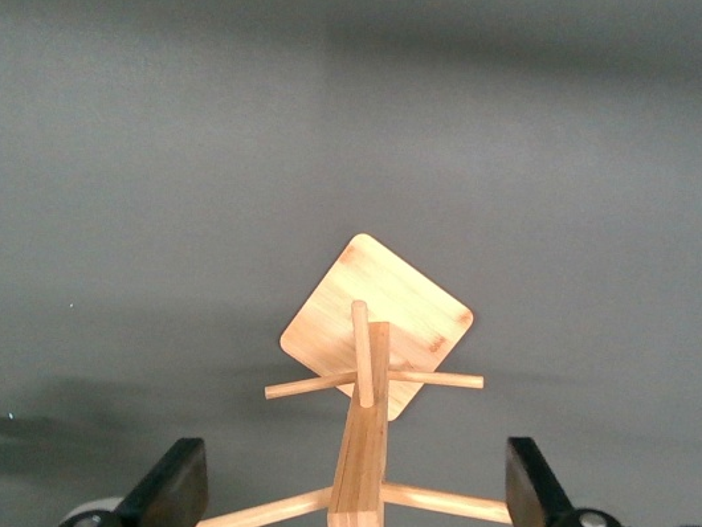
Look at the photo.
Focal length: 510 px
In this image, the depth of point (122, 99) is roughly 56.7 centimetres.
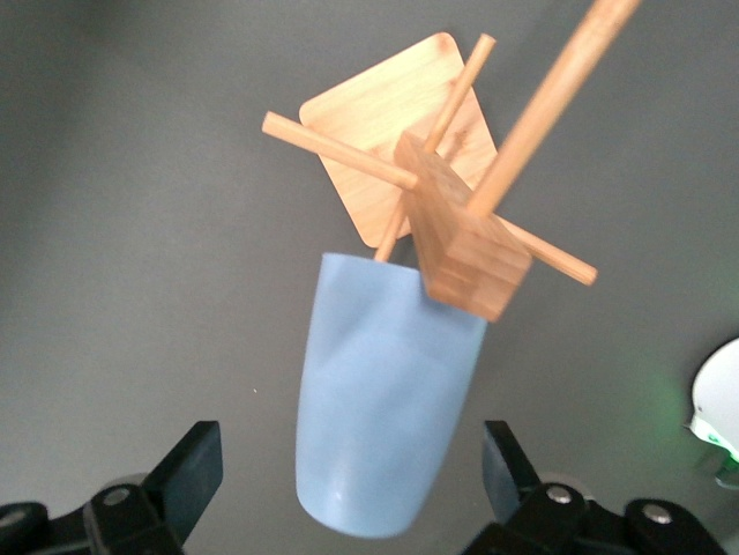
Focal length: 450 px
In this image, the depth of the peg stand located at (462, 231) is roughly 13.7 centimetres.
